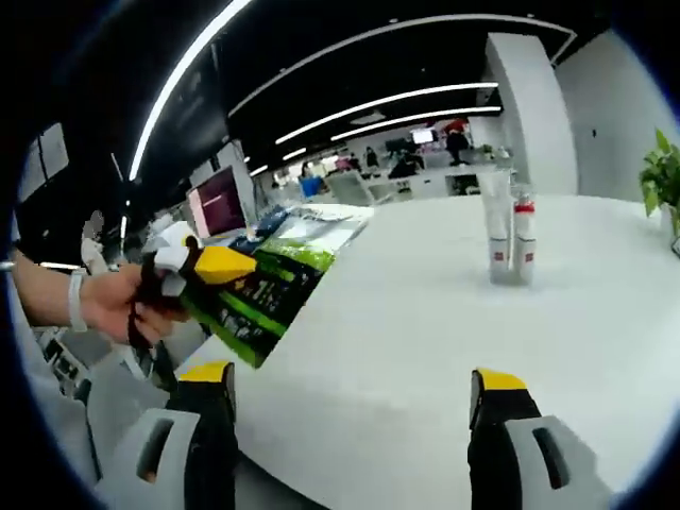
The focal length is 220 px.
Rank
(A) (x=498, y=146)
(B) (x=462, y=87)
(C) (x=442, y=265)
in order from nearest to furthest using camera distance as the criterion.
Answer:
(C) (x=442, y=265) → (B) (x=462, y=87) → (A) (x=498, y=146)

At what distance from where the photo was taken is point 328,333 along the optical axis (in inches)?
13.49

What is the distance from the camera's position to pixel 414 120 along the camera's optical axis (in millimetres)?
4623

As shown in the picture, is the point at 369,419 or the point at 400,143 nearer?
the point at 369,419

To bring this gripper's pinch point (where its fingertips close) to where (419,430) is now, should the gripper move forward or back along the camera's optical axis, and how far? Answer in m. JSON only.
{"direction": "forward", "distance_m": 0.038}

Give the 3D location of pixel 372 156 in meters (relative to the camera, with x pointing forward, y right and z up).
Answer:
(5.246, 0.472, 2.786)

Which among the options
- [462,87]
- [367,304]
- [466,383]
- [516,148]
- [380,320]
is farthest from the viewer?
[462,87]

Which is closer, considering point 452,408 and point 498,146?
point 452,408

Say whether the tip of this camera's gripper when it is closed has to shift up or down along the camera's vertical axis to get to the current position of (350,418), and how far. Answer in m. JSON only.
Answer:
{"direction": "down", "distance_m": 0.106}

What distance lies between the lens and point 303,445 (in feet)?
0.57

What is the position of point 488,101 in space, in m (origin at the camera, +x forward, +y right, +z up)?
(3.594, 3.243, 3.976)

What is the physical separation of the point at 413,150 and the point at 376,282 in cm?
536.1

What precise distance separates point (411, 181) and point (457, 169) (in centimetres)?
71.8

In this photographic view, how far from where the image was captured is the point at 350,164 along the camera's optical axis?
17.572 feet

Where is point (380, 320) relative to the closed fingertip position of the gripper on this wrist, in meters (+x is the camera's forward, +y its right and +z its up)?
(0.211, 0.030, -0.029)

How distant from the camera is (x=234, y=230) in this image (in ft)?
2.22

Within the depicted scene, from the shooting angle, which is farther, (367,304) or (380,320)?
(367,304)

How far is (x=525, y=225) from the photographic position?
0.888ft

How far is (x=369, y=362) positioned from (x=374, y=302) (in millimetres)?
136

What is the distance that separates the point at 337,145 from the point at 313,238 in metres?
5.84

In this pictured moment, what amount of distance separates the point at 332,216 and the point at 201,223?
814 millimetres

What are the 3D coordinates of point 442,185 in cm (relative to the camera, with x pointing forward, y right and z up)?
(210.4, 92.1, 83.7)

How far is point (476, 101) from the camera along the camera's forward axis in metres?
3.76

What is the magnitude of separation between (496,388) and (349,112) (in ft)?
17.62

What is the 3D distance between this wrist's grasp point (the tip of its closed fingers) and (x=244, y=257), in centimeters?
11.3

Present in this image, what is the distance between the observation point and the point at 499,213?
0.982ft

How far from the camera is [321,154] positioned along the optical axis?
16.817 ft
